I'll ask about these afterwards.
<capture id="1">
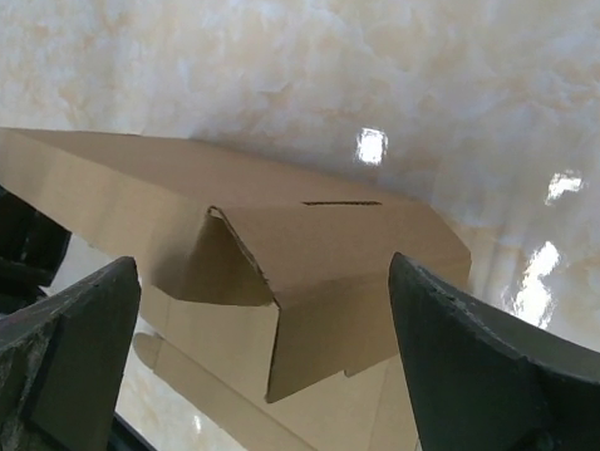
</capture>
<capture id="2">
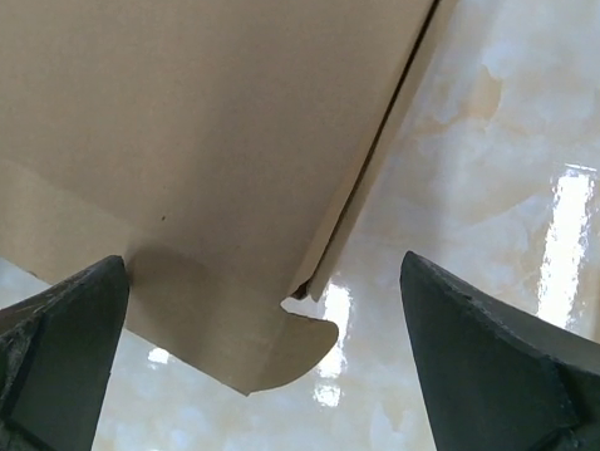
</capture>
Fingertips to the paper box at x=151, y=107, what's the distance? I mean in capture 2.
6.5 centimetres
